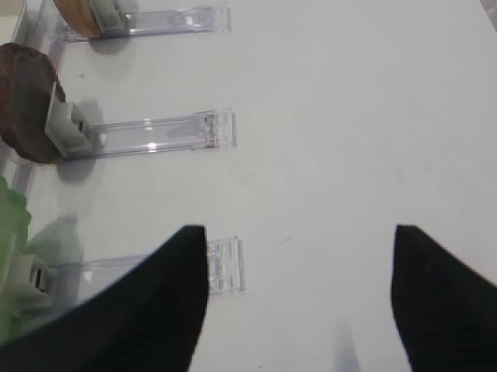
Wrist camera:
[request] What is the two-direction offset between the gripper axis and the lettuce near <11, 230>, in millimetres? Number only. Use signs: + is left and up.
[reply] [181, -79]
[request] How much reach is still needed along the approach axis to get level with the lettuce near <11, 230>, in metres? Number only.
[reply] 0.149
